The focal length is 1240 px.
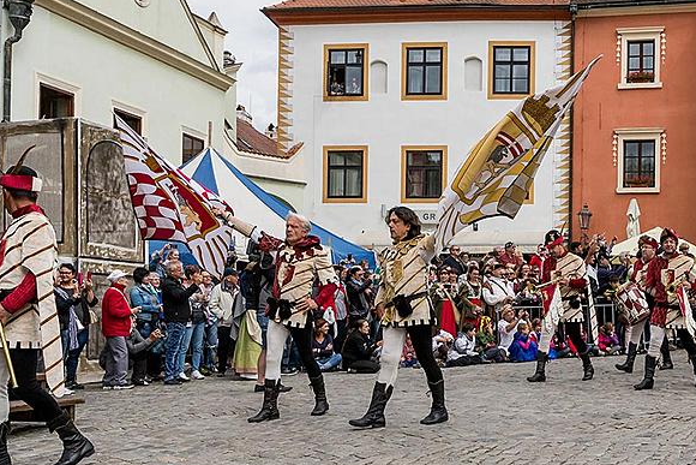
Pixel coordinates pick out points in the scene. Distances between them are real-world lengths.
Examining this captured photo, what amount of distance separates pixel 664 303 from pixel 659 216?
26.5 metres

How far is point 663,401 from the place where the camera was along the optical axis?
1301cm

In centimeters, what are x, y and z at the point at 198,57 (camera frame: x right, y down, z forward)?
(-353, -414, 2958)

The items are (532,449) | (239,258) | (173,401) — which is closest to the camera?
(532,449)

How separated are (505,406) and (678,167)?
29195 mm

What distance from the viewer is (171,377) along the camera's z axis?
16.1 m

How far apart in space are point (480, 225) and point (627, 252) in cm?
1334

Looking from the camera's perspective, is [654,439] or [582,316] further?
[582,316]

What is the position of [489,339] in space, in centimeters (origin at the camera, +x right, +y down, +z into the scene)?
(229, 174, 2017)

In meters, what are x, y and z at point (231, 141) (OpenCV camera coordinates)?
(-3.18, -2.49, 34.10)

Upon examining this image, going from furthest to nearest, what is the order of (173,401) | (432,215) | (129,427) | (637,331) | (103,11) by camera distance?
(432,215) > (103,11) > (637,331) > (173,401) > (129,427)

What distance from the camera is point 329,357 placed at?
18.8 m

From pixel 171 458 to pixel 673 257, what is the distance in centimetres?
741

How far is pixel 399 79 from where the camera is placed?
41203 mm

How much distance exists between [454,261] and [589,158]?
21.2 m

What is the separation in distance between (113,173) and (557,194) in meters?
24.7

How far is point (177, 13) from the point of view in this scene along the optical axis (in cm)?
2862

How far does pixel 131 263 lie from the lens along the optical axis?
18530mm

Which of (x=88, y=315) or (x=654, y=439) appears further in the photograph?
(x=88, y=315)

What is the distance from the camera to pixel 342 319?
1895 centimetres

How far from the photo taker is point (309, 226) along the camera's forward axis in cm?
1174

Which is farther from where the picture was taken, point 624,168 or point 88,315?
point 624,168

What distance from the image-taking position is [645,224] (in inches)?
1575
